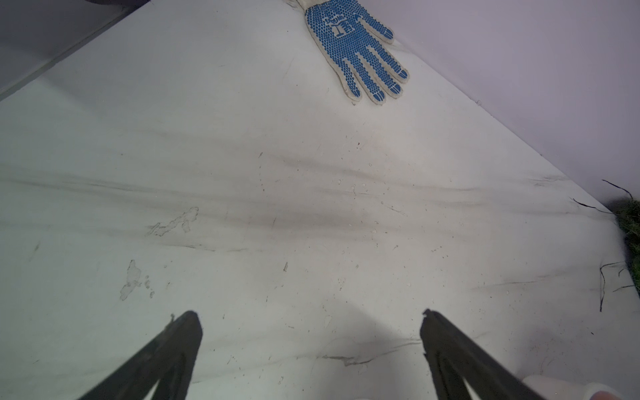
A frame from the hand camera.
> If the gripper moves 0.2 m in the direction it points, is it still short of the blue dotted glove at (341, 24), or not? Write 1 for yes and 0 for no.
1
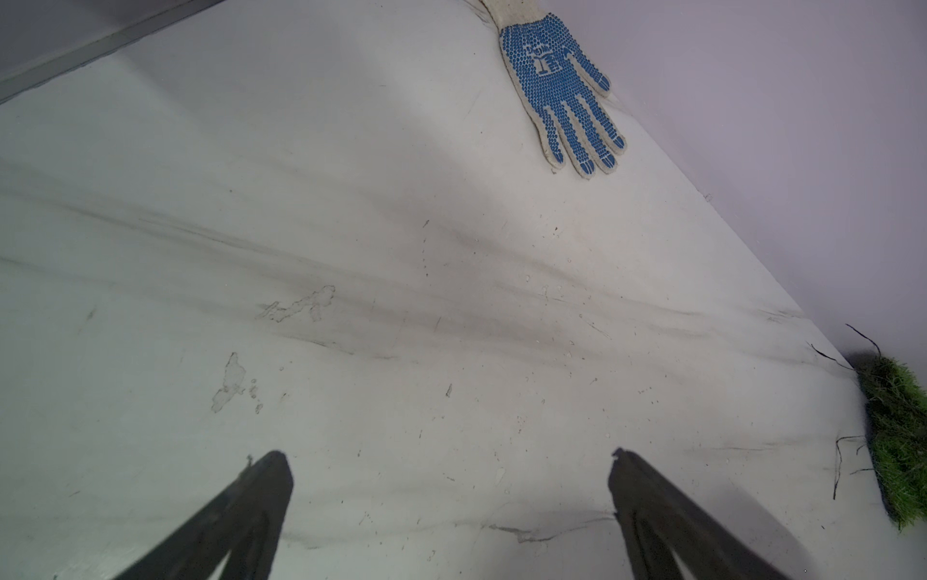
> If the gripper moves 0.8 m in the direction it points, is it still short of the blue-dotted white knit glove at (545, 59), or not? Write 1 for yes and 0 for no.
0
